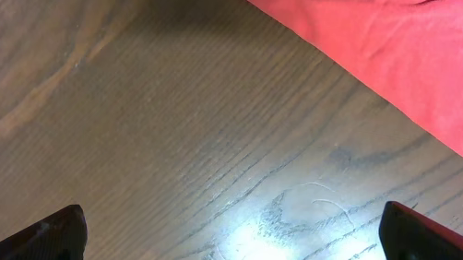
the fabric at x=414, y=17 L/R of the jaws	right
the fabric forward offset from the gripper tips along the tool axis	15.0cm
